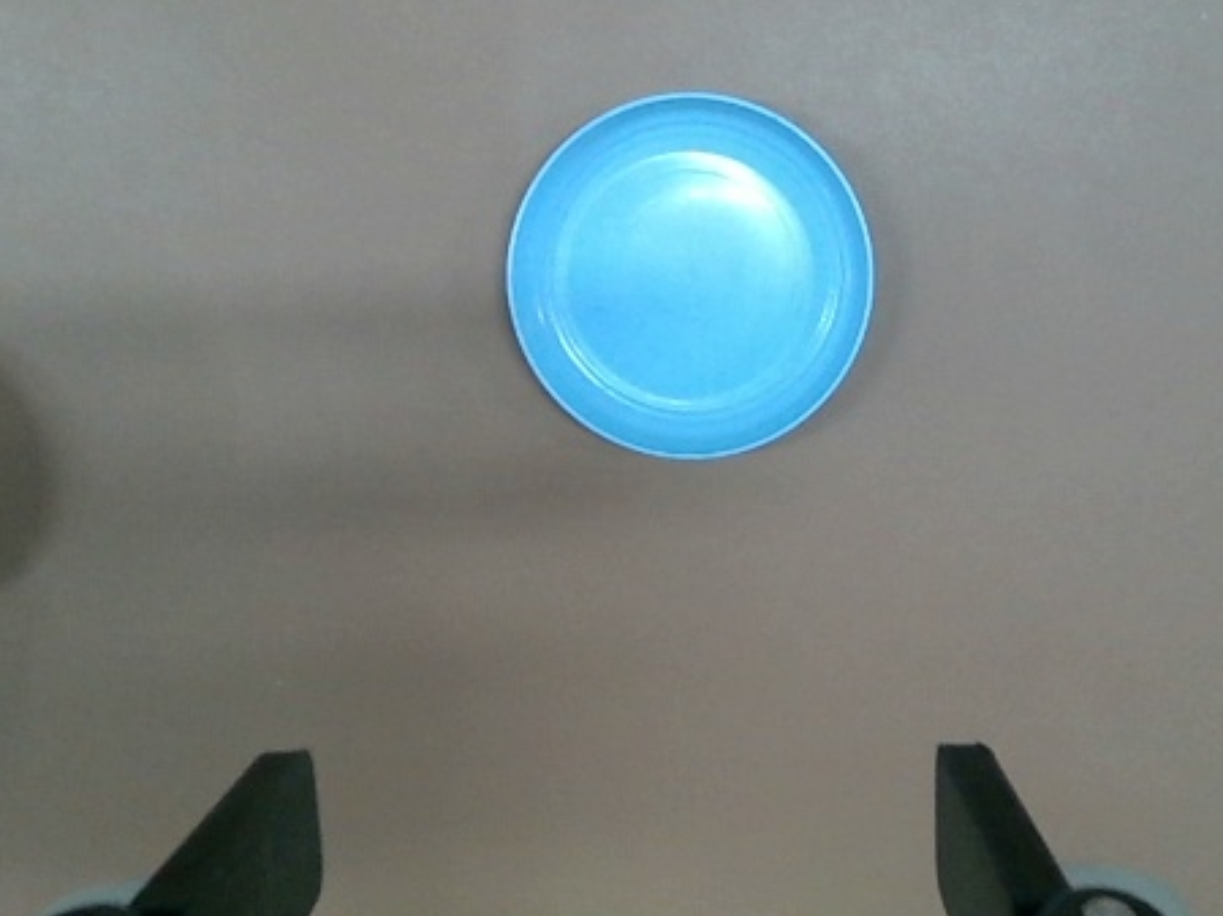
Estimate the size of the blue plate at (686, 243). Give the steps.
True size: about 19.8 cm
Edge pixels: (690, 93), (690, 458)
Apparent size = 458 - 93 = 365 px
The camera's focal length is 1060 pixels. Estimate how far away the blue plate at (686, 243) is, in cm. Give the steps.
Distance = focal length * true size / apparent size = 1060 * 19.8 / 365 = 57.5 cm
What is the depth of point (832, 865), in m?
0.657
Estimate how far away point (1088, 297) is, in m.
0.583
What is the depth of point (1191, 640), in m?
0.620
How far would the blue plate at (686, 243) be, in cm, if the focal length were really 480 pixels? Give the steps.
Distance = focal length * true size / apparent size = 480 * 19.8 / 365 = 26.0 cm
